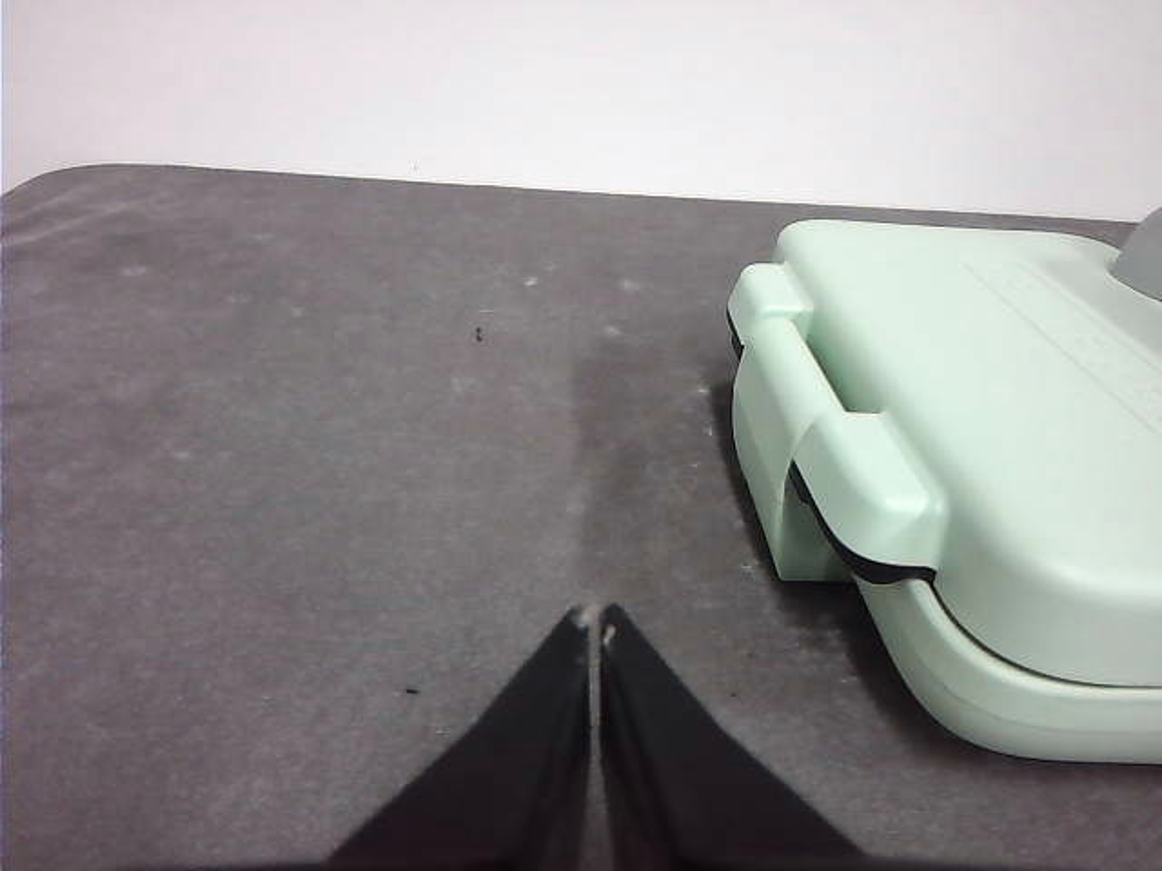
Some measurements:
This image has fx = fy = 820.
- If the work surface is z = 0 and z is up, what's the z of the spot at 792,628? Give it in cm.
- around 0.0 cm
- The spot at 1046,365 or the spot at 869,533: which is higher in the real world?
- the spot at 1046,365
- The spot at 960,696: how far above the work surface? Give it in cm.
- around 3.9 cm
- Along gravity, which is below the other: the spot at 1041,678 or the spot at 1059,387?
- the spot at 1041,678
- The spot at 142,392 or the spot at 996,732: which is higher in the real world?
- the spot at 996,732
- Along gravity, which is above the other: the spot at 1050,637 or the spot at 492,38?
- the spot at 492,38
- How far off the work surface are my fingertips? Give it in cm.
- around 11.5 cm
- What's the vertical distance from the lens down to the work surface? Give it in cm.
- around 20.7 cm
